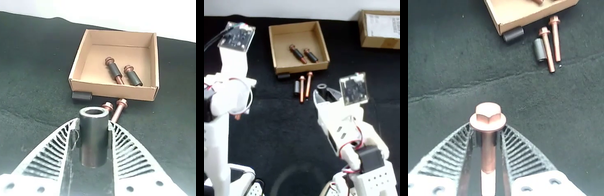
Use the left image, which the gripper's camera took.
The distance from the sleeve at pixel (93, 142) to the box at pixel (98, 62) is 32 cm.
Comparing the surface at (19, 159) with the box at pixel (98, 62), the nearer to the camera is the surface at (19, 159).
The camera is separated from the sleeve at pixel (93, 142) by 12 cm.
Of the surface at (56, 174) and the surface at (92, 8), the one sitting further away is the surface at (92, 8).
For the surface at (24, 73) versus the surface at (193, 181), the deeper object is the surface at (24, 73).
Measured from the camera, the farther of the surface at (90, 187) and the surface at (40, 39) is the surface at (40, 39).
